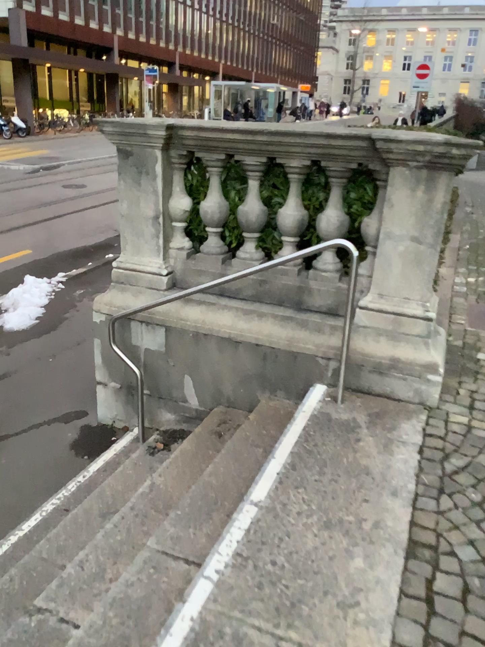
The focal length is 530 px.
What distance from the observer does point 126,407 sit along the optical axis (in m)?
3.86

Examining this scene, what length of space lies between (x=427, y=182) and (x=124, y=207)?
1926mm

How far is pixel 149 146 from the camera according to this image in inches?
132

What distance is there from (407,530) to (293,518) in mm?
438

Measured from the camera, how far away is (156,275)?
3594 millimetres

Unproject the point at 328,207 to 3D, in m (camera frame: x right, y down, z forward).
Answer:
(0.52, -0.65, 3.19)

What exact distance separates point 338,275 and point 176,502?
1643mm

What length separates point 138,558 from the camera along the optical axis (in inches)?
83.6

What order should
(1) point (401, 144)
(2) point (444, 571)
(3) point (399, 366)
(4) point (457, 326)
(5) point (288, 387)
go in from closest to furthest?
(2) point (444, 571) → (1) point (401, 144) → (3) point (399, 366) → (5) point (288, 387) → (4) point (457, 326)

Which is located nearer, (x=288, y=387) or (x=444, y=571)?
(x=444, y=571)

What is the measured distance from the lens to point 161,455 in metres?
3.11

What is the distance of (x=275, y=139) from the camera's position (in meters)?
3.09

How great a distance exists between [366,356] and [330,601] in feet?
5.21

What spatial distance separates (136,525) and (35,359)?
9.23 feet

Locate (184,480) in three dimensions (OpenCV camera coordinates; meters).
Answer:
(-0.29, 0.82, 2.68)

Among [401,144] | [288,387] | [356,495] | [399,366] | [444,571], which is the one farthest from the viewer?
[288,387]

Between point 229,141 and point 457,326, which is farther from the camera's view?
point 457,326

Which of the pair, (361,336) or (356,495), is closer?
(356,495)

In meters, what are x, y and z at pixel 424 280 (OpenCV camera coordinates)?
(1.03, -0.20, 3.00)

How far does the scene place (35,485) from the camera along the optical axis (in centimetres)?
330

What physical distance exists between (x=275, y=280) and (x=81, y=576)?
1.98 metres

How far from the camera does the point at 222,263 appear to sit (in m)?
3.52

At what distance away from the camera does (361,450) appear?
2551 millimetres
